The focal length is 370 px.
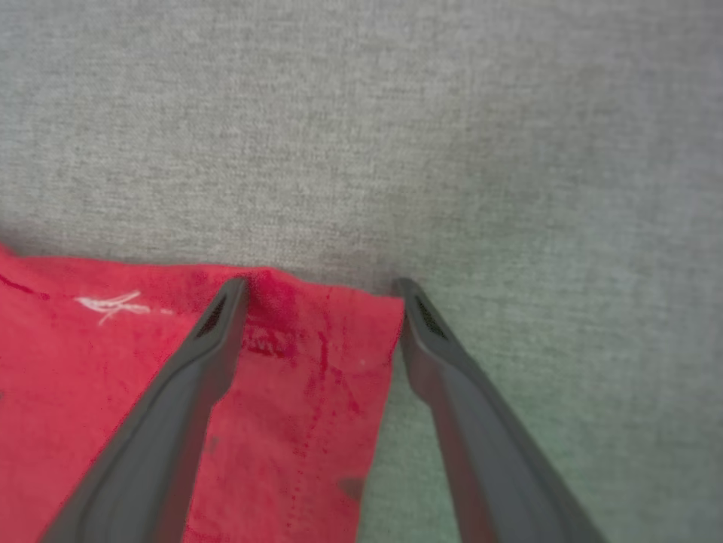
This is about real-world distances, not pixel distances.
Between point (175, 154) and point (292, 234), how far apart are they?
41 mm

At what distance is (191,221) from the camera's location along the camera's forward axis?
0.098m

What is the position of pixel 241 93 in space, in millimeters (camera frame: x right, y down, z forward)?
(-33, -50, 98)

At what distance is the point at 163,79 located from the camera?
9.8cm

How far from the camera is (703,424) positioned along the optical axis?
9.7cm

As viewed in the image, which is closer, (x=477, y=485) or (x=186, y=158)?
(x=477, y=485)

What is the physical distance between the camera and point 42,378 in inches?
3.90

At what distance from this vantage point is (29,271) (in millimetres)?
96

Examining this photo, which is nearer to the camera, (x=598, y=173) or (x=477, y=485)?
(x=477, y=485)

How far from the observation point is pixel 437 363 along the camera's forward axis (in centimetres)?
7.9

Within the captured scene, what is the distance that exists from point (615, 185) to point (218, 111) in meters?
0.105

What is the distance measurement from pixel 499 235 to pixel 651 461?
6.8 centimetres

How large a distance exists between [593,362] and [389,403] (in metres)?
0.051

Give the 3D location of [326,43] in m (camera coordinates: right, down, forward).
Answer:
(-0.009, -0.062, 0.097)

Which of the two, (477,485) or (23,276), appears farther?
(23,276)

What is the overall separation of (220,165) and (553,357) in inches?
3.94

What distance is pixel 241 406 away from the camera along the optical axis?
0.305 feet

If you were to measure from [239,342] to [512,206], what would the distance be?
0.076 meters

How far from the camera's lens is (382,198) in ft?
0.318

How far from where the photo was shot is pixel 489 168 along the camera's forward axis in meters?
0.097

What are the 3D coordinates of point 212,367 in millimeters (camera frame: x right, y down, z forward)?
(-32, 20, 75)
